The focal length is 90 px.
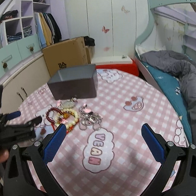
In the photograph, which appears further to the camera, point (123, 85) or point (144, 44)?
point (144, 44)

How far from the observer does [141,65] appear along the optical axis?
1.18m

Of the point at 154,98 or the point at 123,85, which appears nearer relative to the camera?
the point at 154,98

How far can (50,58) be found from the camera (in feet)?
2.93

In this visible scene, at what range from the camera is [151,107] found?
220 millimetres

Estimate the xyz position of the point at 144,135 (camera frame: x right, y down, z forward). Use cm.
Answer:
(5.4, 4.4, 9.4)

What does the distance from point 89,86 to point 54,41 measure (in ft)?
4.38

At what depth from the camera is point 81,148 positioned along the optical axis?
0.17 meters

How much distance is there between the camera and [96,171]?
129 mm

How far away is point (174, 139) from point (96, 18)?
1.67m

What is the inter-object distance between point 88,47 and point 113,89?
45.67 inches

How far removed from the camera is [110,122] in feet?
0.68

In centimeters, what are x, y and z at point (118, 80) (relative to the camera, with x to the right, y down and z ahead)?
(7.1, -6.4, 32.6)

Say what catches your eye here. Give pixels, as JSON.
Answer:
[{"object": "grey quilt", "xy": [194, 84]}]

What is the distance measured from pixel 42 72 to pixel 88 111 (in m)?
0.98

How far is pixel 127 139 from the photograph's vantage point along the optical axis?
16.9 cm

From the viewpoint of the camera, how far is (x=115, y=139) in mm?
174

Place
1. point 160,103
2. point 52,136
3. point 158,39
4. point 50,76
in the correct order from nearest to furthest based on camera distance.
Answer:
point 52,136, point 160,103, point 50,76, point 158,39
